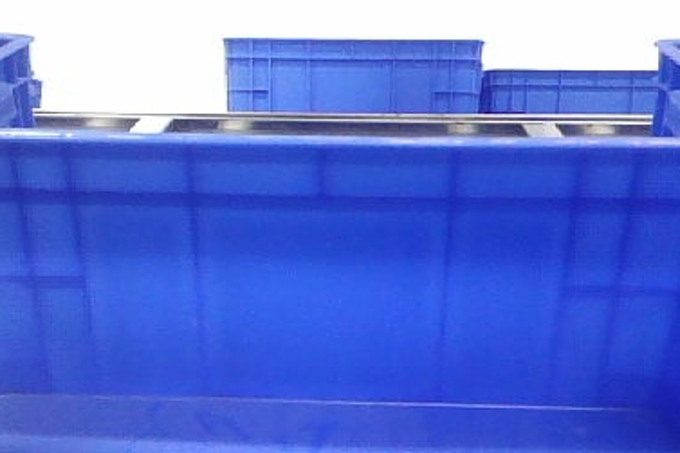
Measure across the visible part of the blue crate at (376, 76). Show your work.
Actual size ≈ 42.3 cm
Edges: (227, 75), (480, 77)
Apparent size = √((480 − 227)² + (77 − 75)²) = 253 px
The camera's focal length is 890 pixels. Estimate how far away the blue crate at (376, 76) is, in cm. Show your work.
Distance = focal length × actual size ÷ apparent size = 890 × 42.3 ÷ 253 = 148.8 cm
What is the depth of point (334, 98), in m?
1.508
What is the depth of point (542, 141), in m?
0.463
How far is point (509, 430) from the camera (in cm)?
50.9
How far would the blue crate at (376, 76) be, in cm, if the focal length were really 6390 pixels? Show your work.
Distance = focal length × actual size ÷ apparent size = 6390 × 42.3 ÷ 253 = 1068.4 cm
